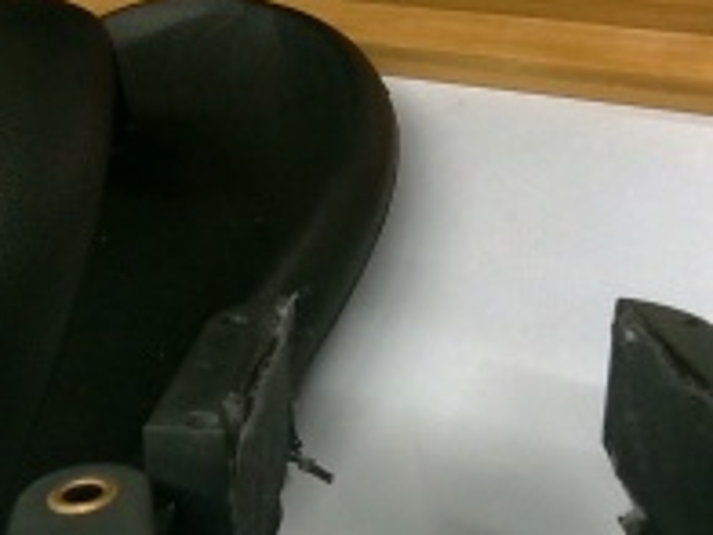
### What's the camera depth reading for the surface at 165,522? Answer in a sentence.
Its depth is about 6.6 cm.

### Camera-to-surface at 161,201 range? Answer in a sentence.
That's 16.4 cm.

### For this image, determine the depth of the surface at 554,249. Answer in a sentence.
I'd estimate 16.3 cm.

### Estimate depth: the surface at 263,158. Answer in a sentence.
The camera is 16.7 cm from the surface at 263,158.

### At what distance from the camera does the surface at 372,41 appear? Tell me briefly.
Approximately 21.4 cm.

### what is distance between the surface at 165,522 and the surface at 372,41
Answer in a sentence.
That's roughly 16.9 cm.

